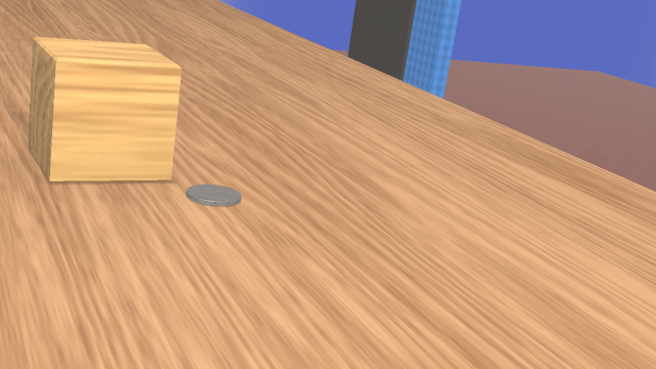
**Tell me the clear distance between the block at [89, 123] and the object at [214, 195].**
around 1.2cm

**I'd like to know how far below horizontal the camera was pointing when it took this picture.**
around 16°

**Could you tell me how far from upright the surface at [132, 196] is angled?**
around 90°

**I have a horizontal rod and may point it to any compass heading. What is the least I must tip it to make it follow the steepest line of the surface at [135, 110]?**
around 90°

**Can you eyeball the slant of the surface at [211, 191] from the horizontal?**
around 0°

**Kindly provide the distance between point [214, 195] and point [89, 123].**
around 5.3cm

